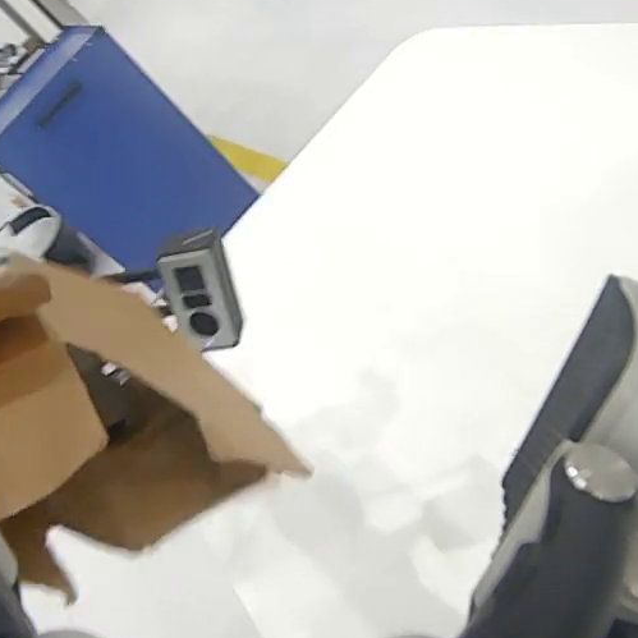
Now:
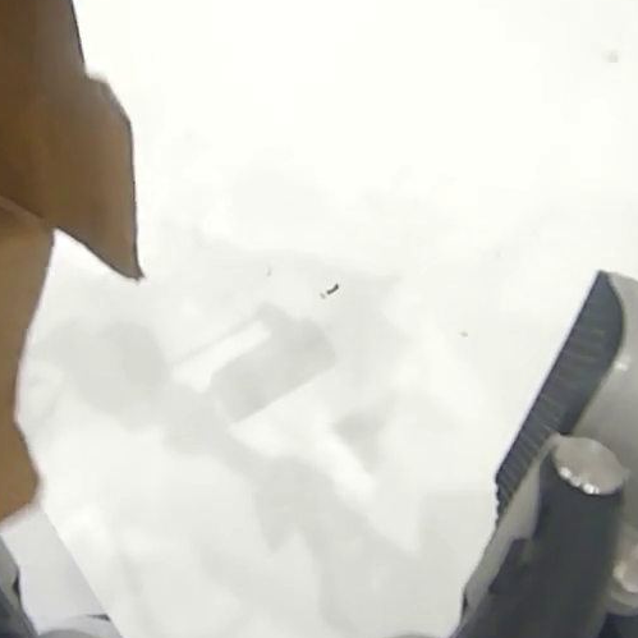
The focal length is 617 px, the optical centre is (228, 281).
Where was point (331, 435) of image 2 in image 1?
hidden
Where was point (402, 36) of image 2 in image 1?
[569, 215]
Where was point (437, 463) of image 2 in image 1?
hidden
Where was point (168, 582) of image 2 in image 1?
out of view
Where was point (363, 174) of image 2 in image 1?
[540, 341]
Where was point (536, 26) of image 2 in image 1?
out of view
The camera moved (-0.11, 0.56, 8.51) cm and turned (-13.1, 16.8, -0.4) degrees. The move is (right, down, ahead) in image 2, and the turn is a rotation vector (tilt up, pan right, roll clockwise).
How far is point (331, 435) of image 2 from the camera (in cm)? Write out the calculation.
Same point in image 1: hidden, so can't triangulate
Estimated depth ≈ 31.3 cm
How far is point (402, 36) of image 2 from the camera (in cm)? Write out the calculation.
Same point in image 1: (569, 215)
Lens distortion: small
With the camera's turn undone = (569, 215) rotated by (13.1, -16.8, 0.4) degrees = (371, 83)
Shift in y = 83 - 36 = 47 px
Pixels from centre = 83 - 281 = -198 px
Depth = (focal length · move down - pixels from centre · move ahead) / shift = (617 · 0.56 - (-198) · 8.51) / 47 = (345.52 - (-1684.98)) / 47 = 2030.5 / 47 = 43.2 cm
